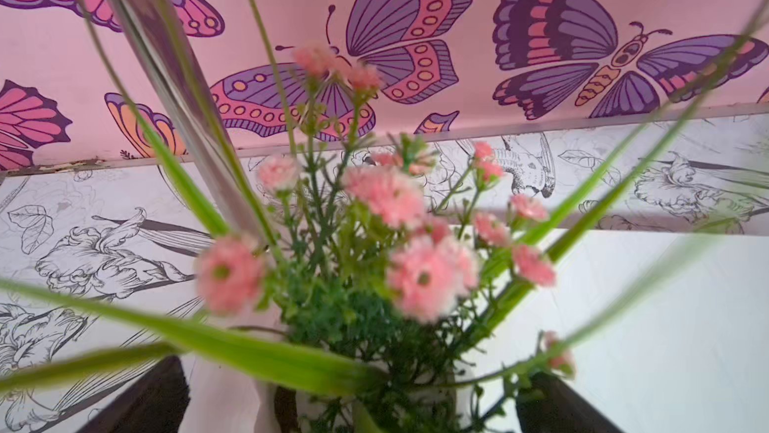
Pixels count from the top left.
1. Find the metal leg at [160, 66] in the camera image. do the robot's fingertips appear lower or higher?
lower
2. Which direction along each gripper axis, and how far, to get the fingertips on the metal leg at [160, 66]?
left by 76 mm, up by 68 mm, forward by 77 mm
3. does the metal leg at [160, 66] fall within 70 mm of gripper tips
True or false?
false
